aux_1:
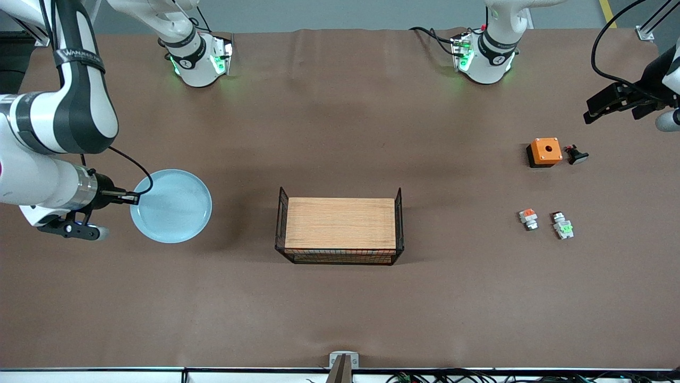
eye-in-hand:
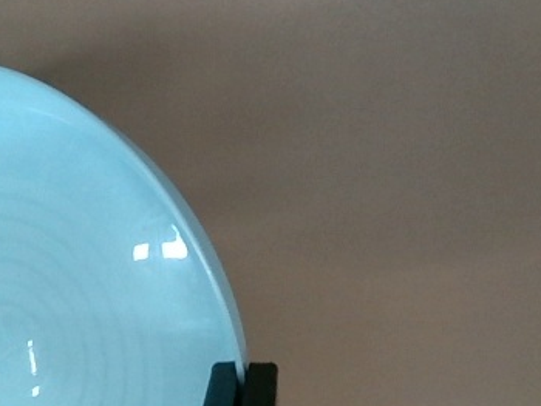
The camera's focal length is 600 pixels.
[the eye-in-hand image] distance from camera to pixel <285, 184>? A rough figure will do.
I'd say 41 cm.
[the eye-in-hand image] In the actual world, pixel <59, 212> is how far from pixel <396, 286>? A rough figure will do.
They're about 33 cm apart.
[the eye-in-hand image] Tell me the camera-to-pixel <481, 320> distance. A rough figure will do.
About 46 cm from the camera.
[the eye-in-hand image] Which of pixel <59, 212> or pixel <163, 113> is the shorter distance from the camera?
Pixel <59, 212> is the nearer one.
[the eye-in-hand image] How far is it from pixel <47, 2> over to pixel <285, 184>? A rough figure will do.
Just about 19 cm.
